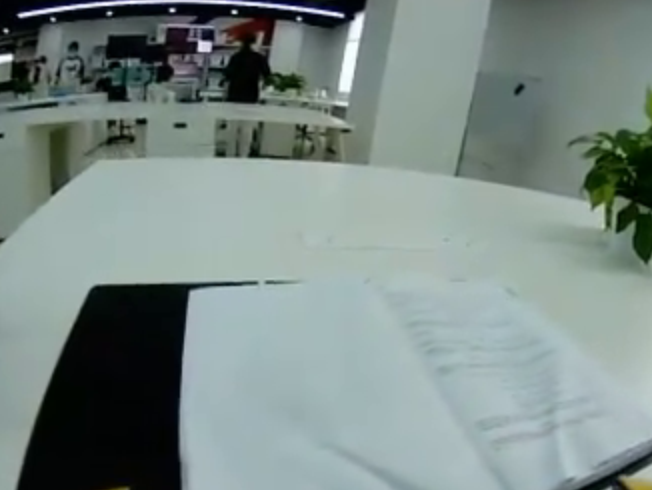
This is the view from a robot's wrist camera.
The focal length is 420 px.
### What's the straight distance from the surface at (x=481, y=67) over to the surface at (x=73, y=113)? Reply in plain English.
Roughly 354cm.

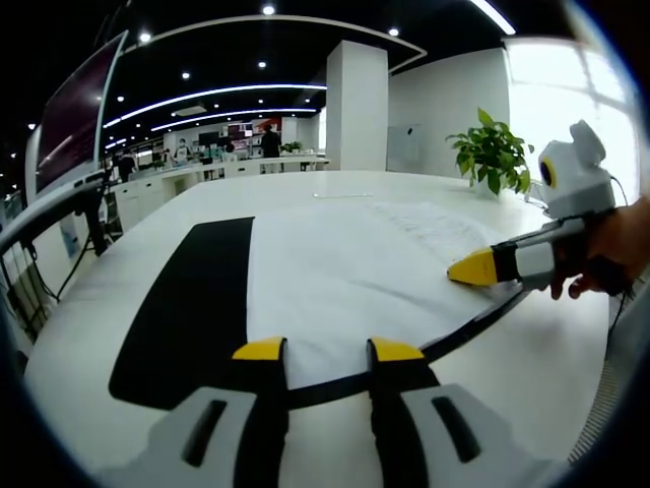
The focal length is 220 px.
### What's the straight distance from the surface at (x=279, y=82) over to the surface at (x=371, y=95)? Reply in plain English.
Roughly 282cm.

